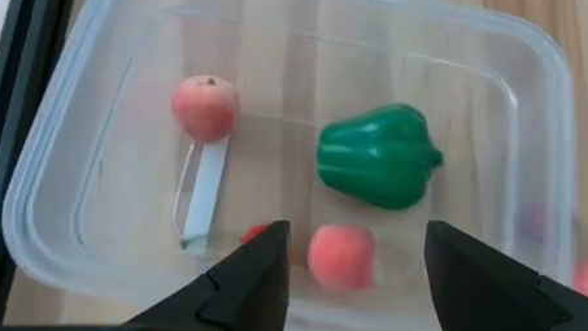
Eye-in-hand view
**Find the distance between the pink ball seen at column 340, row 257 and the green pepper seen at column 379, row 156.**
around 4.7 centimetres

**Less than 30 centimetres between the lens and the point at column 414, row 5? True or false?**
true

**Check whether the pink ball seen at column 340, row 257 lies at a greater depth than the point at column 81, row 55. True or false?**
true

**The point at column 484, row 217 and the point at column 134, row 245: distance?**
around 17.9 centimetres

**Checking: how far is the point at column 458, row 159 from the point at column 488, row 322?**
around 16.5 centimetres

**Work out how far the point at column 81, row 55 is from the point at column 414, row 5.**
around 11.8 centimetres

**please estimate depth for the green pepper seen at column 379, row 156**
around 18.1 centimetres

